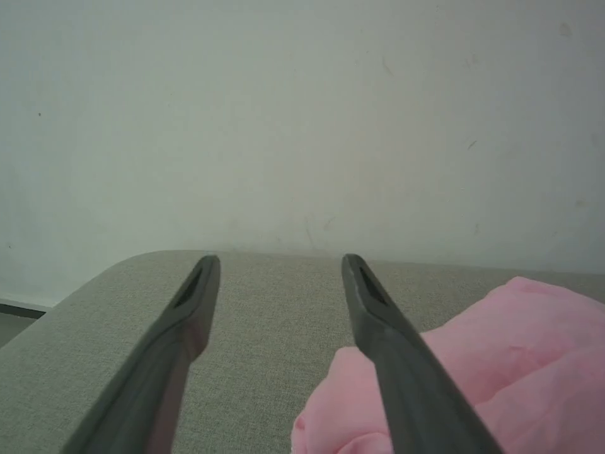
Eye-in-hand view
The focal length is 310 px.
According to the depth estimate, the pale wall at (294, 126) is 451 mm from the camera.
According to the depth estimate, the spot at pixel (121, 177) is 552 mm from the camera.
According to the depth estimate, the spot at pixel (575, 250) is 468 mm from the camera.
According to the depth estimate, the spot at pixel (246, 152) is 486 mm from the camera.
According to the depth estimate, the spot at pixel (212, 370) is 257 mm from the camera.
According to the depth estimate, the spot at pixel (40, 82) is 483 mm from the camera.
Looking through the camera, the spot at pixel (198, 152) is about 501 mm away.
